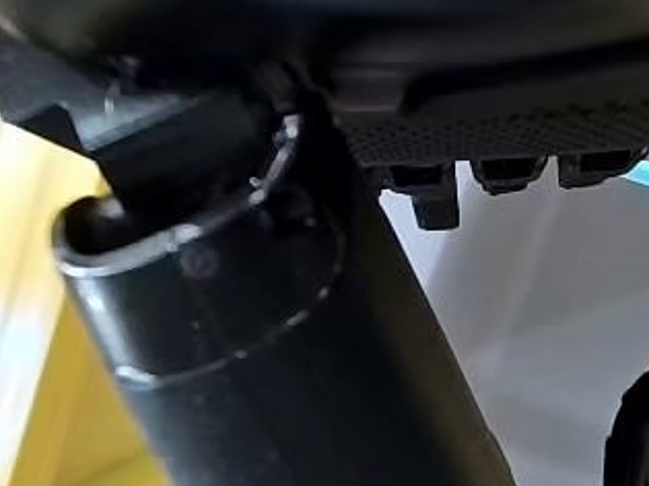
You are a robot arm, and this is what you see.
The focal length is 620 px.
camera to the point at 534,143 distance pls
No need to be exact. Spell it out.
Seventy-two millimetres

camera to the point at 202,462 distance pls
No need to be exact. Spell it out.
Fifty-nine millimetres

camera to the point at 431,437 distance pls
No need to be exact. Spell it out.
Fifty-nine millimetres

